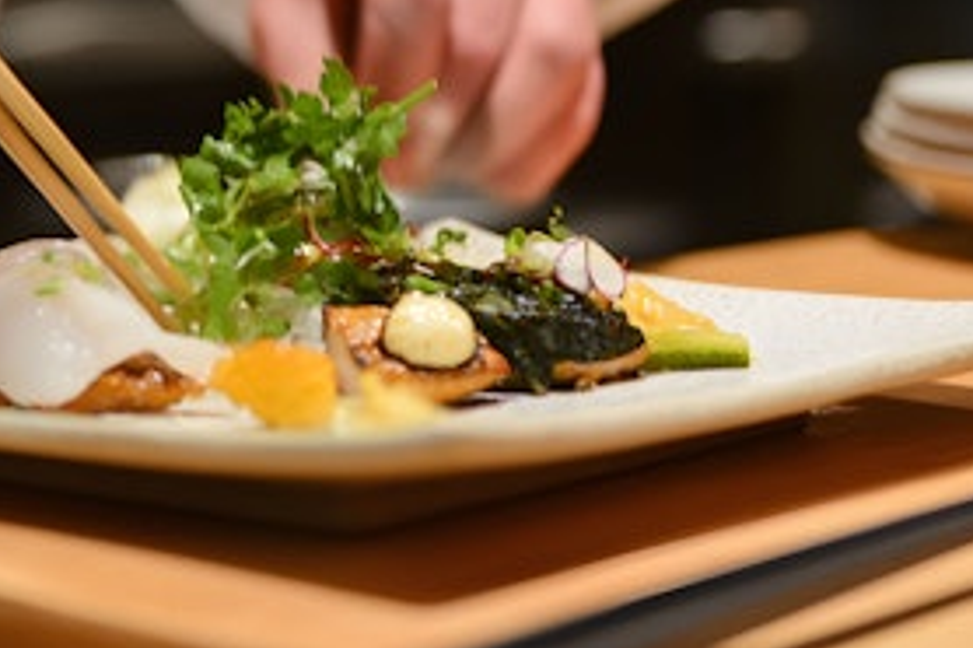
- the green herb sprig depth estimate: 89.5 cm
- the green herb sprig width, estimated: 4.9 cm
